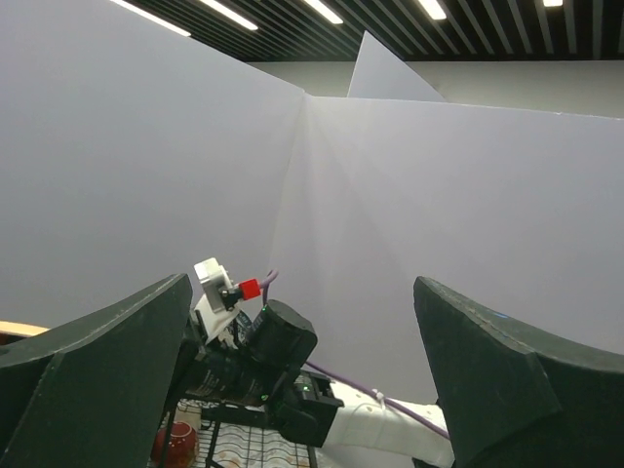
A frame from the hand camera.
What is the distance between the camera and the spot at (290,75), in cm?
Approx. 452.6 centimetres.
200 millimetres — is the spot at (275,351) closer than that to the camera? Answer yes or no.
No.
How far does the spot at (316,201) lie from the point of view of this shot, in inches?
Approx. 42.7 inches.
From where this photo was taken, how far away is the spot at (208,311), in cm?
Approx. 37.4 centimetres.
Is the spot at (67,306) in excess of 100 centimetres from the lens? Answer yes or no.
No.
